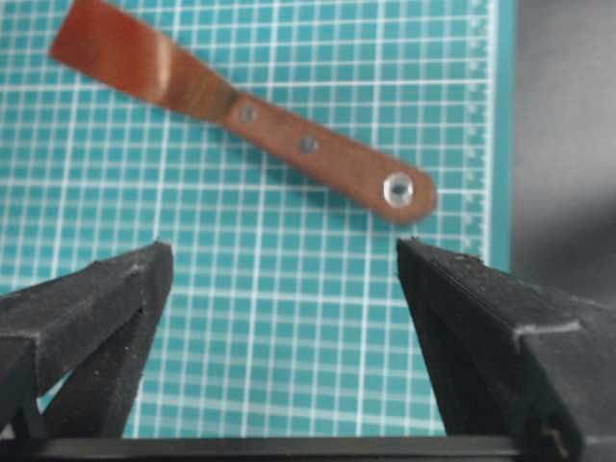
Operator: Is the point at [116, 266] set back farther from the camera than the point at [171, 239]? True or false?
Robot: False.
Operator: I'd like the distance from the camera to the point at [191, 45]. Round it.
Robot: ~31 cm.
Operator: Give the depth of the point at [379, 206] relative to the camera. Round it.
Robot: ~26 cm.
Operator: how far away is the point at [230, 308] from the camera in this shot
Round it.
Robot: ~28 cm.
